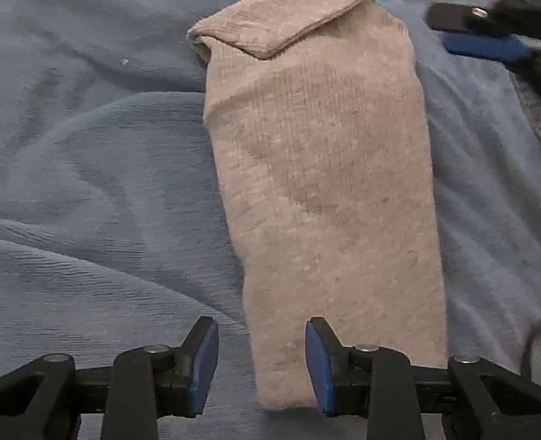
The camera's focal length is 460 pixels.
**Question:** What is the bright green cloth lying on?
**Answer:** The cloth is beige, not bright green, and it lies on a blue-grey fabric.

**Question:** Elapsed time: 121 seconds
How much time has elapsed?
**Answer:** 121 seconds have elapsed.

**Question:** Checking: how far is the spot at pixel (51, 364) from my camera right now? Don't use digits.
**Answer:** Nine centimetres.

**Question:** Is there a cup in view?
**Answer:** No, no cup.

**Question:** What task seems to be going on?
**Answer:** Folding or handling a cloth

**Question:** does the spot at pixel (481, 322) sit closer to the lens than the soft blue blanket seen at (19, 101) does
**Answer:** No.

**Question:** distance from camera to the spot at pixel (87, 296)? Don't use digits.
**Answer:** Eighteen centimetres.

